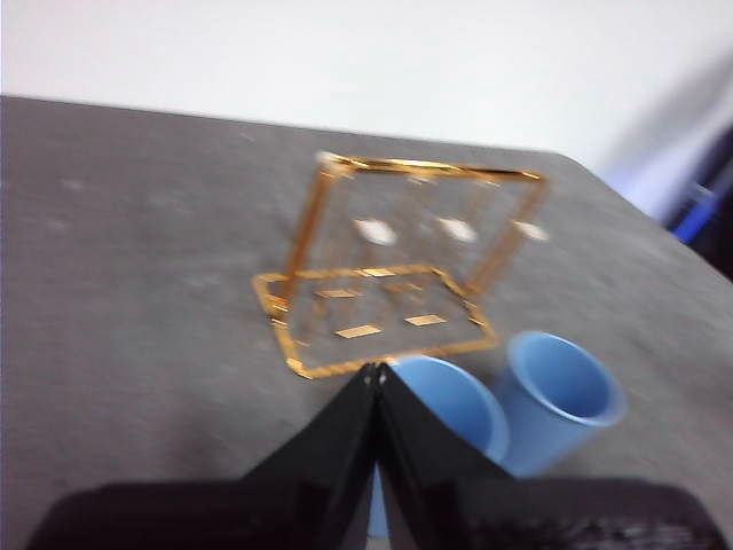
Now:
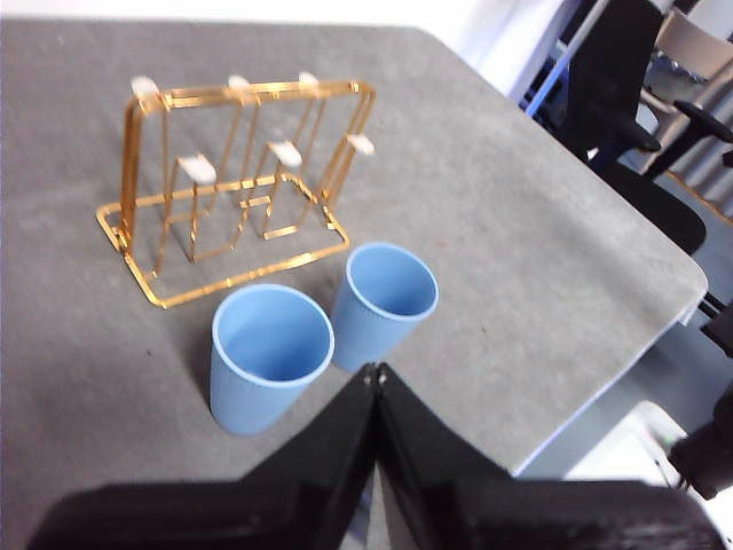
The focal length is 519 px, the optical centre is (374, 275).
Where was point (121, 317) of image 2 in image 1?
[266, 381]
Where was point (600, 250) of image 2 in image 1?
out of view
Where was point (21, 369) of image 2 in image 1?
[165, 416]
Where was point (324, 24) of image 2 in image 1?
[471, 144]
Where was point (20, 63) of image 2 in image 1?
[210, 151]
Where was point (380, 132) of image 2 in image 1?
[526, 240]
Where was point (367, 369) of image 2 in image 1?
on the gripper
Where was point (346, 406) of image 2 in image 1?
on the gripper
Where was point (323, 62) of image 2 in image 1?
hidden
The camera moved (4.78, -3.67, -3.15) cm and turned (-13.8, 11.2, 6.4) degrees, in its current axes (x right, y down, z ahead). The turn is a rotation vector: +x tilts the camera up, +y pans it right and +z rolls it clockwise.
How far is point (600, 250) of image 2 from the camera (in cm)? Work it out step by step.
In image 1: out of view, so can't triangulate
Depth by eye ~ 80.4 cm
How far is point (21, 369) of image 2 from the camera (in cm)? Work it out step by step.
In image 1: (165, 416)
Lens distortion: small
Corrected for the turn = (165, 416) rotated by (13.8, -11.2, -6.4) degrees = (59, 324)
Parallax in y = 324 - 369 = -45 px
Pixels from centre = 324 - 275 = 49 px
Depth = (focal length * move down - pixels from centre * move ahead) / parallax = (519 * (-3.67) - 49 * (-3.15)) / (-45) = (-1904.73 - (-154.35)) / (-45) = -1750.38 / (-45) = 38.9 cm
